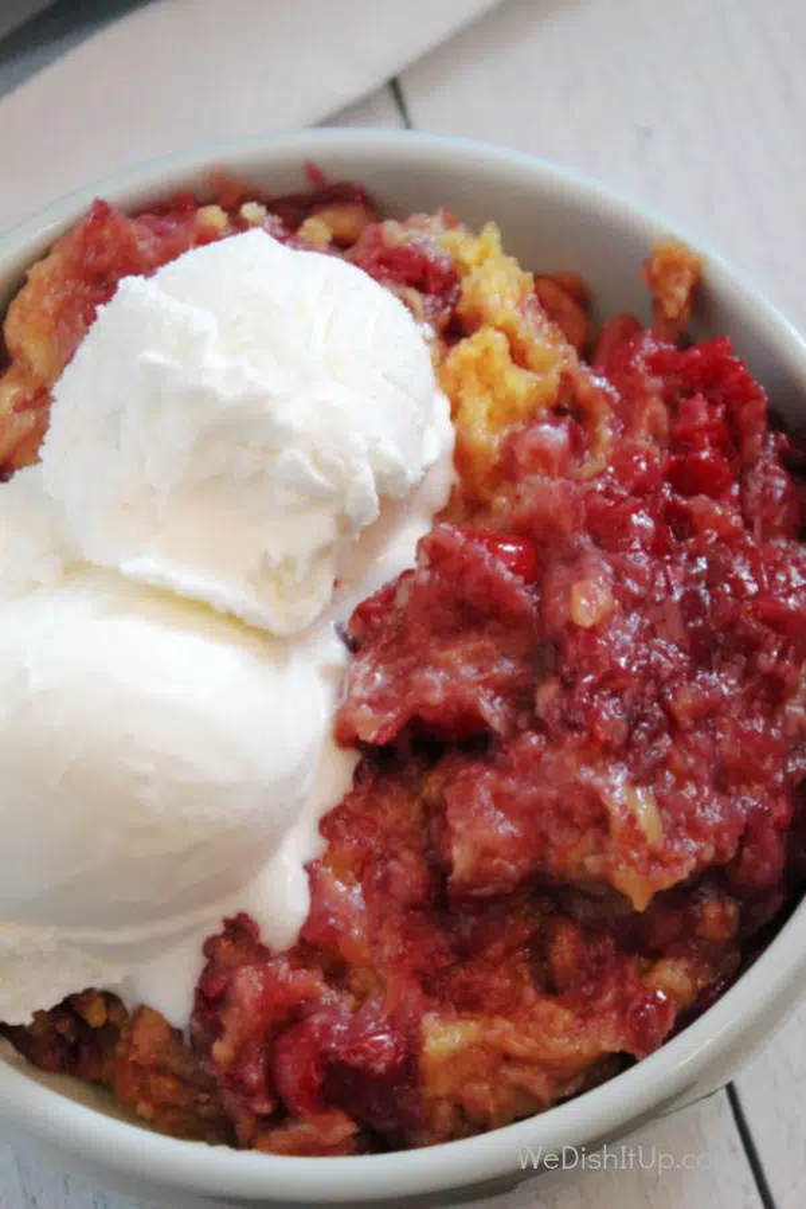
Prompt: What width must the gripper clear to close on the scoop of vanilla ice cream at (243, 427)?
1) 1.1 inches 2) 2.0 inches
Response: 2

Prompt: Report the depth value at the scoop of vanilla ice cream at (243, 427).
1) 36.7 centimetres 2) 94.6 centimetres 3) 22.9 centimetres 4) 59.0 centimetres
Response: 3

